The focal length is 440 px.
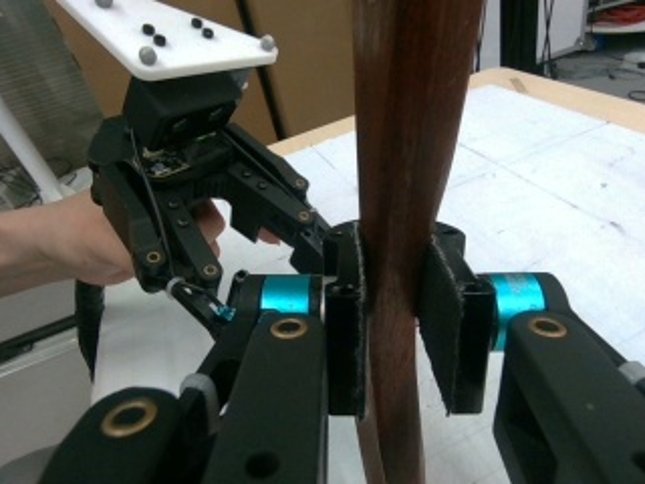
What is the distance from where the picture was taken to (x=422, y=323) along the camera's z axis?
0.321ft

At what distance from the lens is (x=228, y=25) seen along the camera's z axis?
1.724 metres

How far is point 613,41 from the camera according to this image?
244.9 centimetres

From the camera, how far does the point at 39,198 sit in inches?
87.25

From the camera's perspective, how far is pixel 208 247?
18.8 cm

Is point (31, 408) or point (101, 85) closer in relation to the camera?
point (31, 408)

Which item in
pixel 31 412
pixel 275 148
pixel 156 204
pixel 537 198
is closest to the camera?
pixel 156 204

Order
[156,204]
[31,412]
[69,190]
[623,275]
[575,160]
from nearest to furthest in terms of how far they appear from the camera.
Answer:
1. [156,204]
2. [623,275]
3. [575,160]
4. [31,412]
5. [69,190]

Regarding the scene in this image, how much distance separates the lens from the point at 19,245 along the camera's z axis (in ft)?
0.932

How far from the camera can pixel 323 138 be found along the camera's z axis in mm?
604

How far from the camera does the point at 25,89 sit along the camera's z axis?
227.2 cm

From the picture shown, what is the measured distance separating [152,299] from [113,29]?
24.2cm

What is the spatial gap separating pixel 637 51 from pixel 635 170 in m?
2.583

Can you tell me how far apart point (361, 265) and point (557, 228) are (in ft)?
0.924

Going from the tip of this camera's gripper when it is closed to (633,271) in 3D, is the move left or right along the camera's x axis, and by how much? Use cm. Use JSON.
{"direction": "right", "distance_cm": 18.4}

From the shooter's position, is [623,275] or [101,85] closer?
[623,275]

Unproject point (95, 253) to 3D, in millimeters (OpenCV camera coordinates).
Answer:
(-133, 7, 264)

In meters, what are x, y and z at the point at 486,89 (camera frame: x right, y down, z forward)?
(0.216, -0.200, 0.563)

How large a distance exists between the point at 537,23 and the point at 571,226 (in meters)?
1.221

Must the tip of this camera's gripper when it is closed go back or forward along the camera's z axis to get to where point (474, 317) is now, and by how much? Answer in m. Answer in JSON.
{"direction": "back", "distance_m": 0.035}

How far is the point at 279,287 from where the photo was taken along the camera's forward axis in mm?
85

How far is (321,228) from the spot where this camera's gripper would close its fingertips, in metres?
0.110

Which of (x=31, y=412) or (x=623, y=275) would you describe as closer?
(x=623, y=275)

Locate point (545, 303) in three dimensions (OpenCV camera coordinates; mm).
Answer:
(41, 11, 78)

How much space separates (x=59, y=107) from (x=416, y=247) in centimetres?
276.2

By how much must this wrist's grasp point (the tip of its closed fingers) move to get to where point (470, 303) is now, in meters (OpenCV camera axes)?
(0.011, 0.005, -0.036)

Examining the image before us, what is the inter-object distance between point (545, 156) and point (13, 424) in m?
1.412
